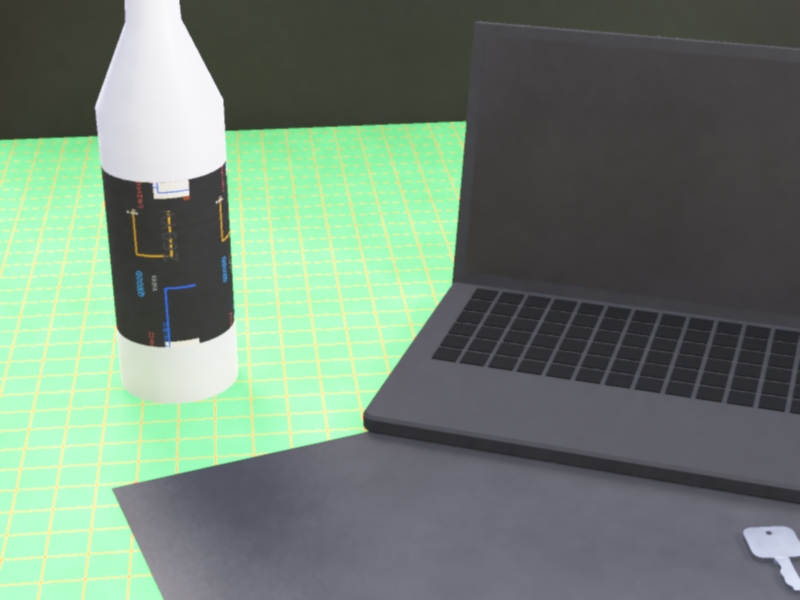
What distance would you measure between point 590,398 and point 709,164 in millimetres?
197

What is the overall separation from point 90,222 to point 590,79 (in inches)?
17.11

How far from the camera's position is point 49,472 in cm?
87.5

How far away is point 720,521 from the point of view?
82.7cm

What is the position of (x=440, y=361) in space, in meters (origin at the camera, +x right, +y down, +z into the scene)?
(0.026, 0.040, 0.971)

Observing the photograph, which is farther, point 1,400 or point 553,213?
point 553,213

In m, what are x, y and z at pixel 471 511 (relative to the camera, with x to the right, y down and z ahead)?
(0.040, 0.118, 0.837)

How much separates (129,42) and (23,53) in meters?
0.530

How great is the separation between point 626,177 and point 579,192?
34 mm

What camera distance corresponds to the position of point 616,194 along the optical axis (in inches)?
40.75

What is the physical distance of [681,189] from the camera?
1.021 metres

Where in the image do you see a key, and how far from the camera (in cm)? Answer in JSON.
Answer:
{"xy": [775, 551], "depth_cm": 79.6}

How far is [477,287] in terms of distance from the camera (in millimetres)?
1072

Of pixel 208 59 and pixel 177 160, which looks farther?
pixel 208 59

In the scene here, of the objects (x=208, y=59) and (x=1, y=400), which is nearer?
(x=1, y=400)

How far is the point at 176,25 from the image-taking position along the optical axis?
0.873m

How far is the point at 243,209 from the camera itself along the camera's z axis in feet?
4.064

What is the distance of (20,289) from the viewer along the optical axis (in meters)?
1.100
